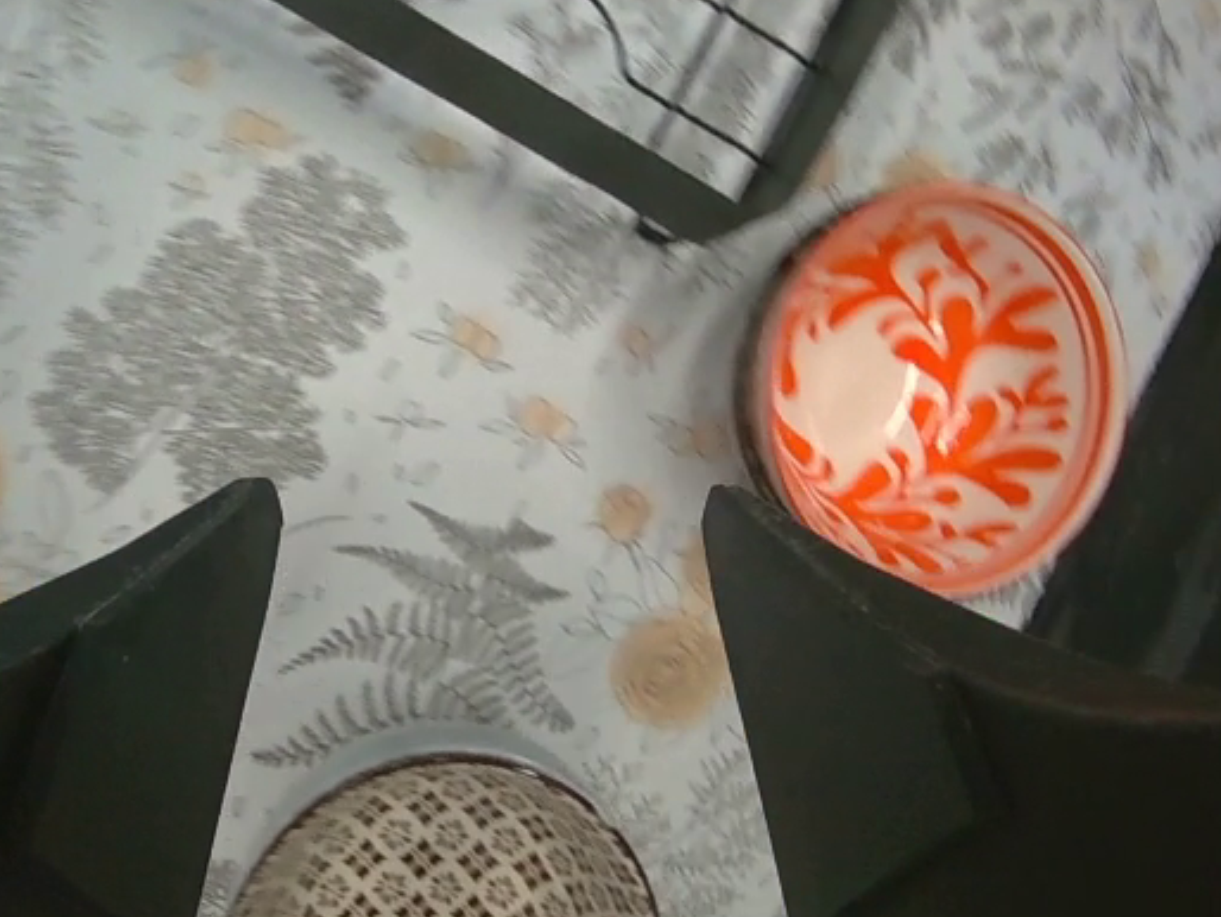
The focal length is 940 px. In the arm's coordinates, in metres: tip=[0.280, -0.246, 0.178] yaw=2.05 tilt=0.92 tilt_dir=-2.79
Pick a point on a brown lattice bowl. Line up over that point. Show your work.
Brown lattice bowl: at (445, 851)
Spot straight below the gripper: (420, 461)
Error right in the image ≈ 0.007 m
Error up in the image ≈ -0.119 m
Image right, in the arm's axes = (cos(yaw), sin(yaw)) = (cos(2.05), sin(2.05)) = (-0.461, 0.887)
Image up, in the arm's axes = (-sin(yaw), cos(yaw)) = (-0.887, -0.461)
Move = error right · image right + error up · image up = 0.007 · (-0.461, 0.887) + (-0.119) · (-0.887, -0.461) = (0.102, 0.061) m
Target = tip + move = (0.280, -0.246) + (0.102, 0.061) = (0.382, -0.185) m
Length of the move = √(0.102² + 0.061²) = 0.119 m
Lined up before the move (within 0.02 m)? 0.119 ≥ 0.02, so no
